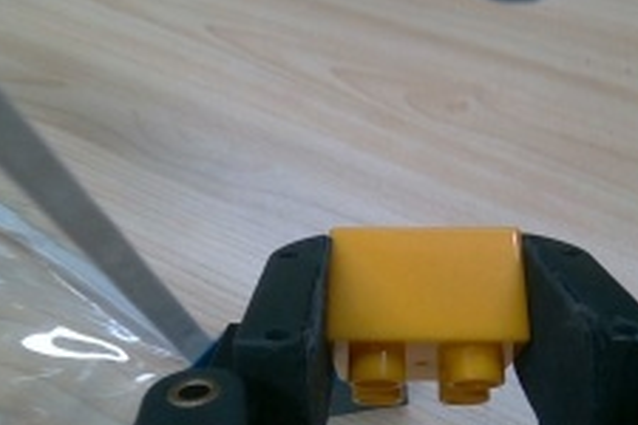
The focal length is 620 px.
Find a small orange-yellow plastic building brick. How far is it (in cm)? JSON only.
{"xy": [426, 315], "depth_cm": 9.4}
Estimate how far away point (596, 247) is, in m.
0.221
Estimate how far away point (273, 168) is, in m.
0.254
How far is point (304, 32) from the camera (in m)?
0.300
